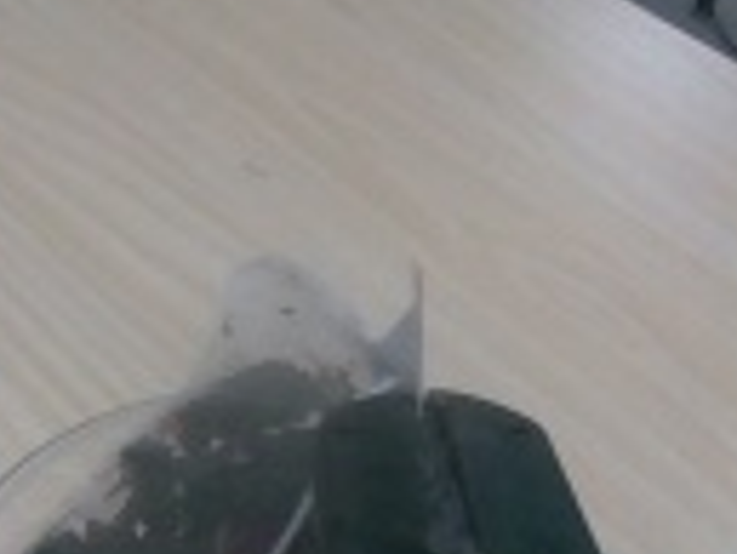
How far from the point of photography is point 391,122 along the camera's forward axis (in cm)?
38.9

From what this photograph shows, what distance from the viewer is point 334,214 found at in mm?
347

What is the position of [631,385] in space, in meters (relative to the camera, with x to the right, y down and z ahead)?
(0.065, 0.027, 0.311)

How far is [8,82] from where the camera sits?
14.59 inches

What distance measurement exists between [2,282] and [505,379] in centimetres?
12.5

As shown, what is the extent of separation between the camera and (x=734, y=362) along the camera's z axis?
325 mm

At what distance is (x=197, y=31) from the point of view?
413 millimetres

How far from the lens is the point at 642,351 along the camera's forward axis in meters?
0.323

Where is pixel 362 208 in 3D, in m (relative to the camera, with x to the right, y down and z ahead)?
(-0.002, -0.018, 0.351)

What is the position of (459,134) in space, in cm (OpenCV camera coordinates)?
(2.7, -4.3, 39.0)

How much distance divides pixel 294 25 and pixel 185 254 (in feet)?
0.433

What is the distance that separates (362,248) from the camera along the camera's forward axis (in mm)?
337

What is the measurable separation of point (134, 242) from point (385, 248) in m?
0.067

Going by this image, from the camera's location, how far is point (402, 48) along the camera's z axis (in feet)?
1.400

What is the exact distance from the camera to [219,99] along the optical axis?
1.256ft
